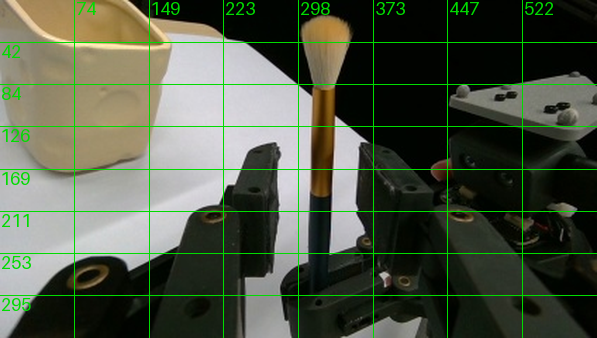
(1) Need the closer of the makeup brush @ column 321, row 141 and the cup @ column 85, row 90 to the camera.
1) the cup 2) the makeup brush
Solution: 2) the makeup brush
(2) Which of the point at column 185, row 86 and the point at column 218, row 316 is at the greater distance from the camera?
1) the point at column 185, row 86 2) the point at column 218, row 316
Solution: 1) the point at column 185, row 86
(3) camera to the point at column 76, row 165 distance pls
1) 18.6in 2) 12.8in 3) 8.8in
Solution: 3) 8.8in
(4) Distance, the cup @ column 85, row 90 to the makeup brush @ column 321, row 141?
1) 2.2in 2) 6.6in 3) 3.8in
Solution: 2) 6.6in
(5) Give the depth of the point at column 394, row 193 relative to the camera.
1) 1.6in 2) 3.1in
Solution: 2) 3.1in
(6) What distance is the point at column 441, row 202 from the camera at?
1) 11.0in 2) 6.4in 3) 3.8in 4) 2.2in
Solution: 2) 6.4in
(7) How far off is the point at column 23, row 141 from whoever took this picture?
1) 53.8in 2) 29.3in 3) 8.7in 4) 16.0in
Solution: 3) 8.7in
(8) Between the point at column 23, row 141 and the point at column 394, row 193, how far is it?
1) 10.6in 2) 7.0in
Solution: 1) 10.6in
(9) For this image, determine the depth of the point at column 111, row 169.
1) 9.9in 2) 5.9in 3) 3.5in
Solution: 1) 9.9in
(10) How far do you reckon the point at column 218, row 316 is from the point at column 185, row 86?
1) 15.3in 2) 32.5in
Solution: 1) 15.3in
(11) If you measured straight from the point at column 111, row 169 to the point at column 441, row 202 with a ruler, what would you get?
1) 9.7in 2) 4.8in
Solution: 1) 9.7in
